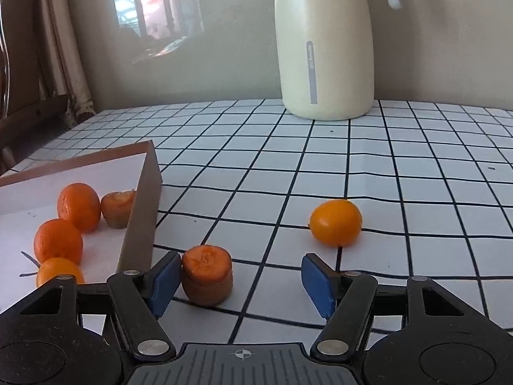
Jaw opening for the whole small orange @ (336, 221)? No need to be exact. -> About 3cm.
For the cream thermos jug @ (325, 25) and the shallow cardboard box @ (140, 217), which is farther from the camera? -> The cream thermos jug.
